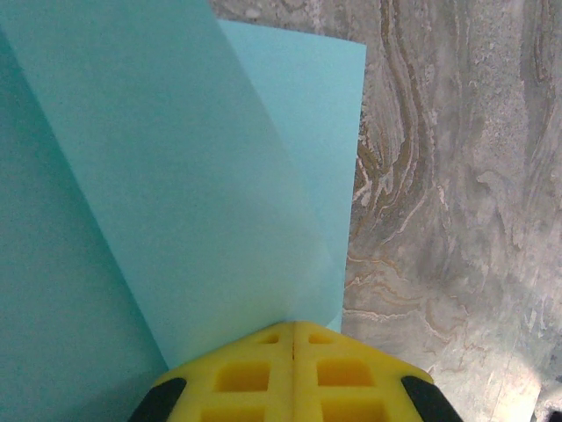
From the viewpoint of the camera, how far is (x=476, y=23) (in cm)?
12.4

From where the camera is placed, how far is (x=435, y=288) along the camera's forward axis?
15.6 centimetres

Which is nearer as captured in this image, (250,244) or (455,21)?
(250,244)

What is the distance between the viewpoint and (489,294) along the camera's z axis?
21.6 centimetres

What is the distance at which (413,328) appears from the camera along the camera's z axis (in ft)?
0.487

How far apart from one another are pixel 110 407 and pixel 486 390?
306 millimetres

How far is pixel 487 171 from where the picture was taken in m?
0.165

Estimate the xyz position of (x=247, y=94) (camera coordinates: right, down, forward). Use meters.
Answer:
(-0.008, -0.024, 0.070)

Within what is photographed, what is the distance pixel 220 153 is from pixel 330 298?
0.057m

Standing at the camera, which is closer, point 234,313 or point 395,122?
point 234,313

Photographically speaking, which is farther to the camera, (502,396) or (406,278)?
(502,396)

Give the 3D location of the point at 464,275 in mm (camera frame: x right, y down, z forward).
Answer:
(93, 33, 177)

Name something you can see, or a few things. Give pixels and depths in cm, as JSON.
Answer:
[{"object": "paper", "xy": [176, 176], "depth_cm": 6.5}]

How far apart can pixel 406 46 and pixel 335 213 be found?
5.3 centimetres

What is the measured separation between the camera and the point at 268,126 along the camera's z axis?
0.248 feet

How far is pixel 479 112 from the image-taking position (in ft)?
0.471

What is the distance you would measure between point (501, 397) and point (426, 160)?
12.44 inches

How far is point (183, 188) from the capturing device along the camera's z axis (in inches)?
2.61
